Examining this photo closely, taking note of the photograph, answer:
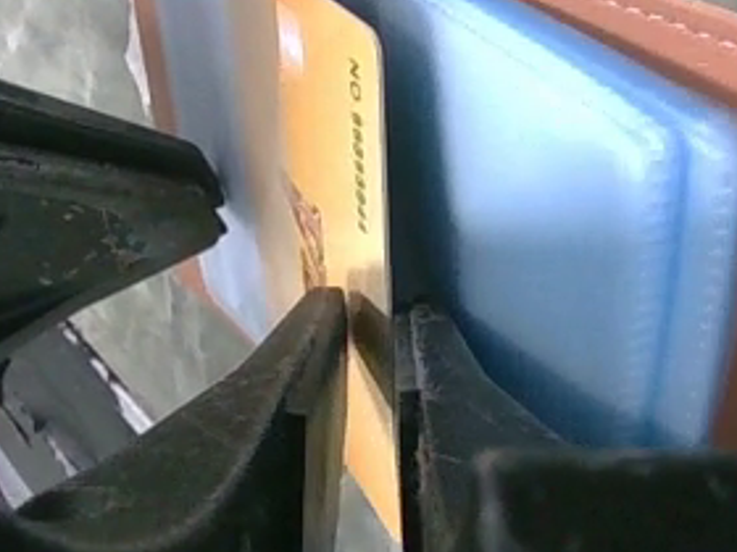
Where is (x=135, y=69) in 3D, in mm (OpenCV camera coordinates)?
(-52, -47, 231)

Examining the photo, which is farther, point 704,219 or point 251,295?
point 251,295

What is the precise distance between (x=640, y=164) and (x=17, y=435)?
15.31 inches

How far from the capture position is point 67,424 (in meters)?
0.377

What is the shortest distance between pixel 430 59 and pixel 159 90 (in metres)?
0.098

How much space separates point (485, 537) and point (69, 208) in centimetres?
14.7

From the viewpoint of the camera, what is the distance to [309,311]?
135mm

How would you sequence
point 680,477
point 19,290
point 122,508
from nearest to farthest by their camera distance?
point 680,477
point 122,508
point 19,290

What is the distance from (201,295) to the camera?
0.239 meters

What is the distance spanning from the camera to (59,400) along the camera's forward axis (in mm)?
374

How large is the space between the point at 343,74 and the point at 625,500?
9.9 centimetres

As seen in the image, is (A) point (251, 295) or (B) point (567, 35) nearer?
(B) point (567, 35)

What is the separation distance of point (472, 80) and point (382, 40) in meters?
0.020

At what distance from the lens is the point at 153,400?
298mm

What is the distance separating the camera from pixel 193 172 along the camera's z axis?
190 mm

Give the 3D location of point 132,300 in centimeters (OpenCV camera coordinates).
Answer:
(-6.4, 0.6, 28.5)

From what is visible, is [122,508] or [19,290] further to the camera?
[19,290]

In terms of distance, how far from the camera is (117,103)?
0.248 metres

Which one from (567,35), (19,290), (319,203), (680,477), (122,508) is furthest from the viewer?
(19,290)

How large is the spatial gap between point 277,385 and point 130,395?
0.716ft

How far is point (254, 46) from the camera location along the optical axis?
15.2cm

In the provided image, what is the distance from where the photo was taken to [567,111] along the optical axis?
9.8 cm

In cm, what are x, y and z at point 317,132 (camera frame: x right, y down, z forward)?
(-0.7, -2.0, 14.1)
